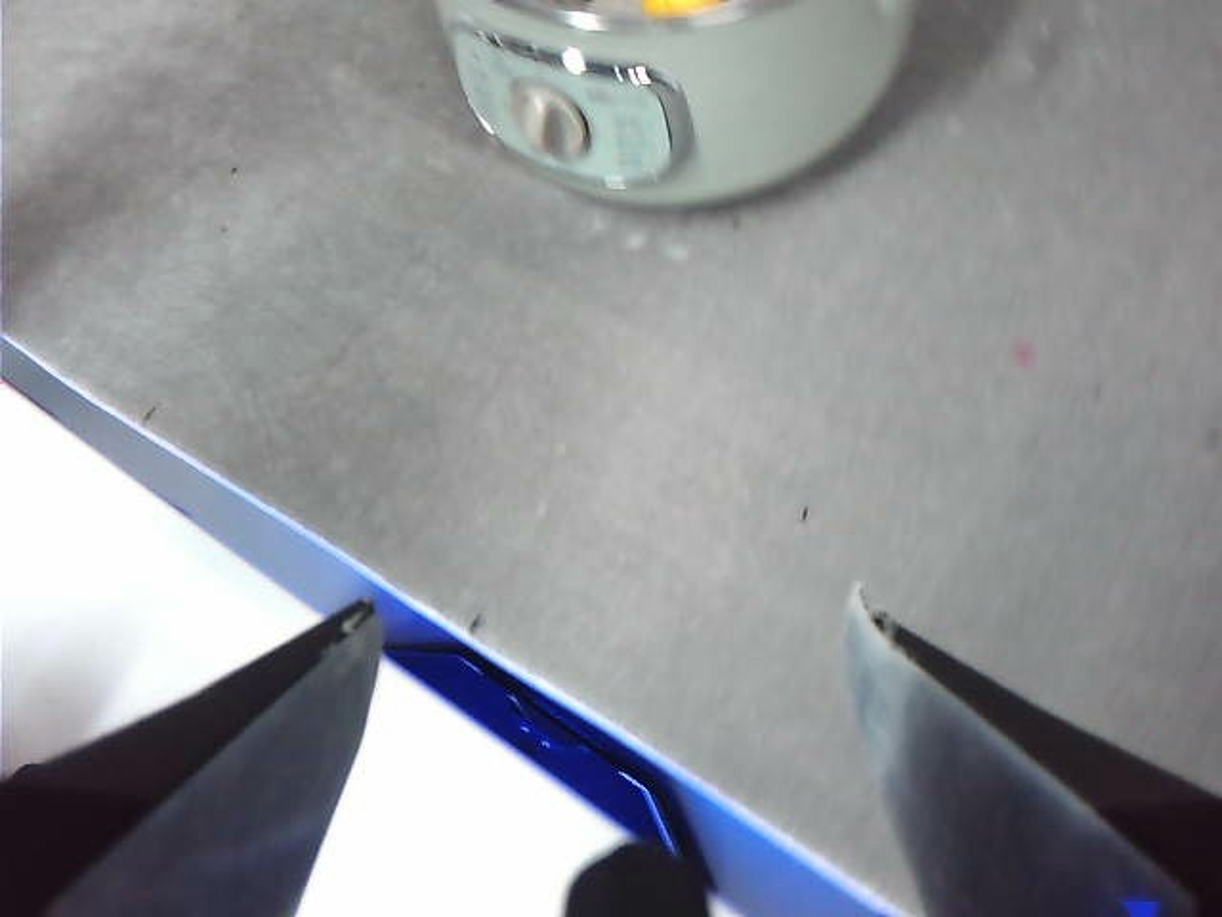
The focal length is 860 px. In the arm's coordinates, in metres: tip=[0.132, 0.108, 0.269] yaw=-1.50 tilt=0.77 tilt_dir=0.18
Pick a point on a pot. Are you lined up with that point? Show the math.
Pot: at (764, 98)
Where the gripper would land if lowered vertically: (680, 747)
Gap right in the picture ≈ 0.043 m
Gap up in the picture ≈ 0.263 m
Picture right, in the arm's axes = (cos(yaw), sin(yaw)) = (cos(-1.50), sin(-1.50)) = (0.071, -0.997)
Picture up, in the arm's axes = (-sin(yaw), cos(yaw)) = (0.997, 0.071)
Move = gap right × picture right + gap up × picture up = 0.043 × (0.071, -0.997) + 0.263 × (0.997, 0.071) = (0.265, -0.024) m
New position = tip + move = (0.132, 0.108) + (0.265, -0.024) = (0.397, 0.084) m
Distance to move = √(0.265² + (-0.024)²) = 0.266 m
Lined up (within 0.02 m)? 0.266 ≥ 0.02, so no
